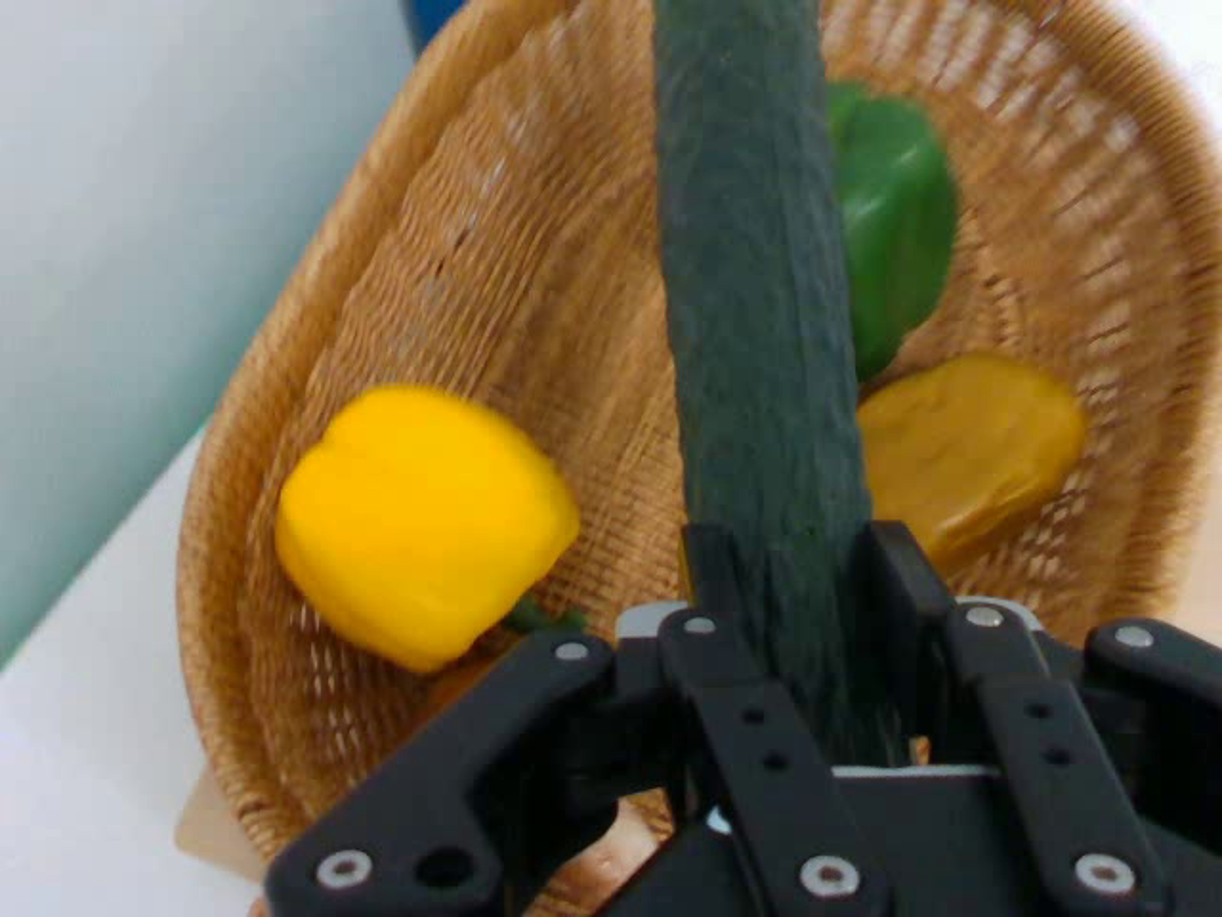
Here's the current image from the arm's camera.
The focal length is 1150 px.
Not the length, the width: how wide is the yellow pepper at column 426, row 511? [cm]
Somewhere near 7.8 cm.
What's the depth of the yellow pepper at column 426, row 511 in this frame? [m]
0.315 m.
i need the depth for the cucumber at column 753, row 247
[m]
0.200 m from the camera.
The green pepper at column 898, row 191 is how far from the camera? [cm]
The green pepper at column 898, row 191 sits about 34.2 cm away.
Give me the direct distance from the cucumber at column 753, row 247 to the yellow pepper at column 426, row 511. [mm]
It comes to 146 mm.
